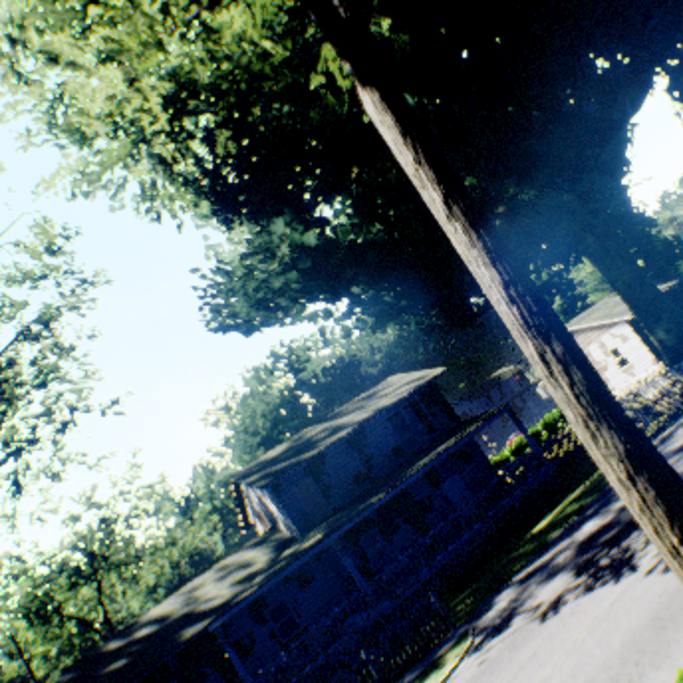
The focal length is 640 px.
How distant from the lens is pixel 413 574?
2804 centimetres

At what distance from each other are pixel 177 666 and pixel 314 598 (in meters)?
5.84

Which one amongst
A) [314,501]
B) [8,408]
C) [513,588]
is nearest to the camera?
[513,588]

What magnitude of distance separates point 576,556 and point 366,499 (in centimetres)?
1340

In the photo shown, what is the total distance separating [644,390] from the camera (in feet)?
88.6

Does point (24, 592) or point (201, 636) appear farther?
point (24, 592)

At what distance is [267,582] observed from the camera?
2515cm

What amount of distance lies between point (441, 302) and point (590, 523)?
1082cm

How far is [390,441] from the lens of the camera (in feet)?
110

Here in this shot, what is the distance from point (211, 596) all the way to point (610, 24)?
30627 mm

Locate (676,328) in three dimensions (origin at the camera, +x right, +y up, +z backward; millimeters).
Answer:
(14832, 563, -26081)

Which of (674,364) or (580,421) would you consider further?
(674,364)

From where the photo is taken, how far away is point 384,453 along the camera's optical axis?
33116 mm

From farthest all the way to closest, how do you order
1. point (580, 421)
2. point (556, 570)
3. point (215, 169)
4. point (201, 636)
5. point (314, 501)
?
point (314, 501) > point (201, 636) > point (215, 169) > point (556, 570) > point (580, 421)

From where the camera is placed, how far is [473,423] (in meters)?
30.4

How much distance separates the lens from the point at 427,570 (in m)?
26.2

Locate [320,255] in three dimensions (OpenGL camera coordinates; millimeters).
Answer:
(-632, 3288, -24014)

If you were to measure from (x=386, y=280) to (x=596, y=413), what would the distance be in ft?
52.4

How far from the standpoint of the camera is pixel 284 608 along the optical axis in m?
29.9

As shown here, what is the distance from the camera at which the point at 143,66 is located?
8193 mm

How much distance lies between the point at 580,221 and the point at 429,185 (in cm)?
1590

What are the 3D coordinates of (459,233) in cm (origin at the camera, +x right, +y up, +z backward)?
(159, 145, -820)

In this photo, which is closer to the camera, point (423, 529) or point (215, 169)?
point (215, 169)
